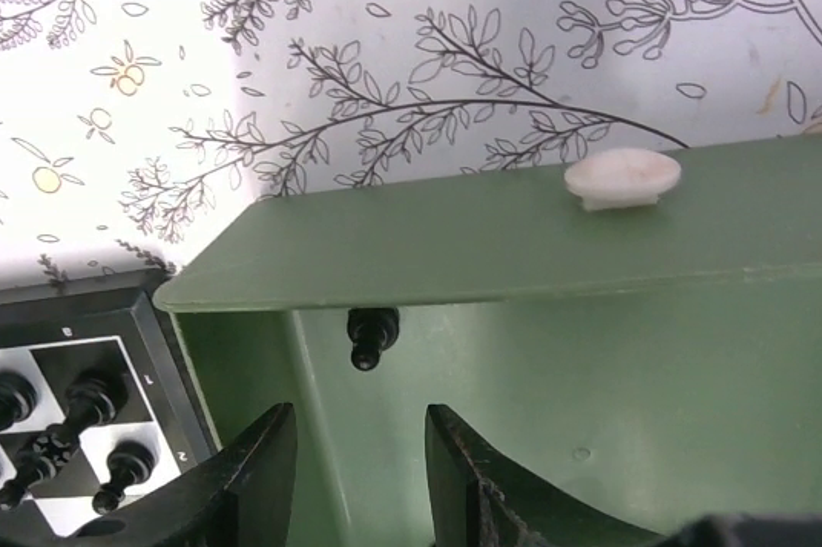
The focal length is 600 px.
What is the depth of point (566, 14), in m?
0.136
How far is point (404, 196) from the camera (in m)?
0.149
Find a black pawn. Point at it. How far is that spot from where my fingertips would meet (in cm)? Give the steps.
Where the fingertips would meet: pixel (356, 423), depth ~ 14.9 cm
Black pawn: pixel (131, 461), depth ~ 20.1 cm
Ahead = object depth - fingertip depth = 20.1 - 14.9 = 5.2 cm
Right of the fingertips ~ -7.6 cm
Down from the fingertips ~ 2.0 cm
Total distance = sqrt(ahead**2 + right**2 + down**2) = sqrt(5.2**2 + (-7.6)**2 + 2.0**2) = 9.4 cm
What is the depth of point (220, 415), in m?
0.135
